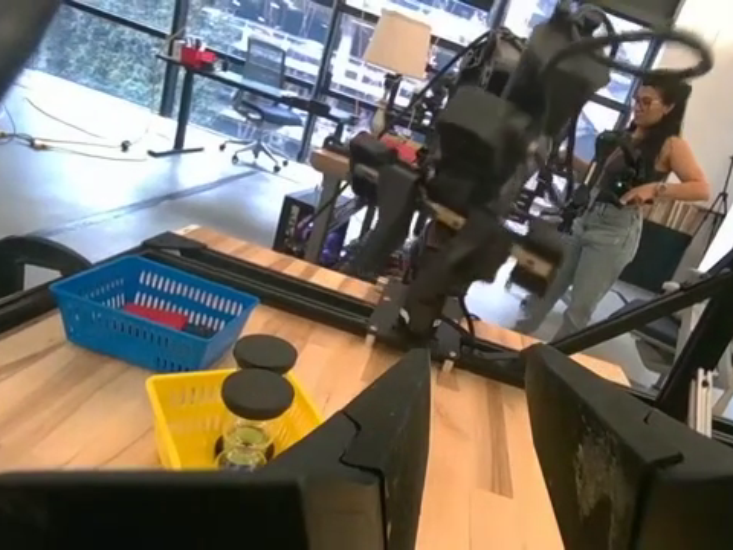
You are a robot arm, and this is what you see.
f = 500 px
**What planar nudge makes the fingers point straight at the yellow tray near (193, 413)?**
0.204 meters left, 0.175 meters down

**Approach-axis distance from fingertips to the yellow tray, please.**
approximately 0.230 meters

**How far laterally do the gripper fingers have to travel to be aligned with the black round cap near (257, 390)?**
0.130 meters left

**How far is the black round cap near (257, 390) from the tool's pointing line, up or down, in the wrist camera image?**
0.123 meters down

